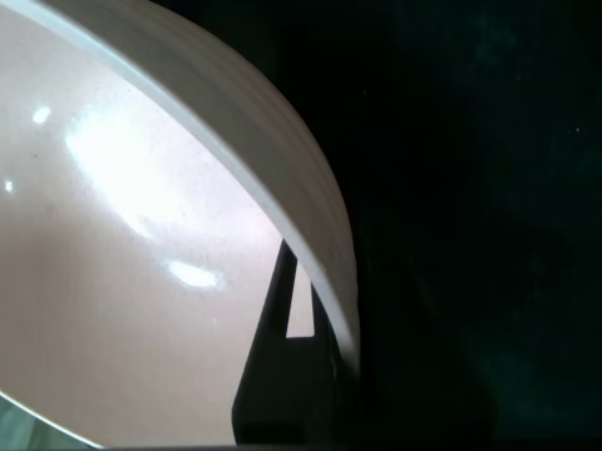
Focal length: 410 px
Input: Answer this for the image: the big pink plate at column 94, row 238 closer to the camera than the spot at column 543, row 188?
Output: no
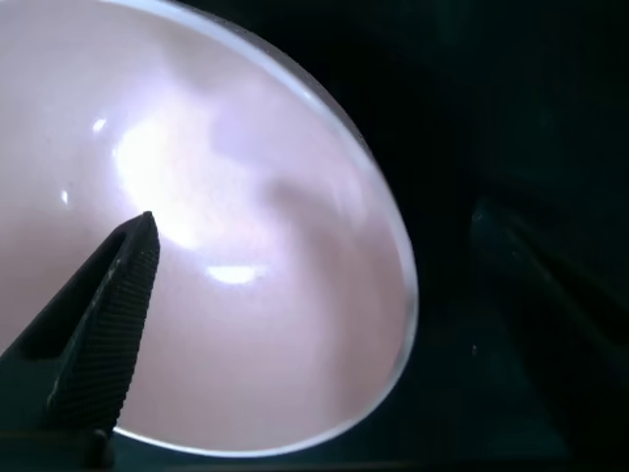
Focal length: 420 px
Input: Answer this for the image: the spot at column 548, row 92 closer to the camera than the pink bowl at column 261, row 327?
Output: yes
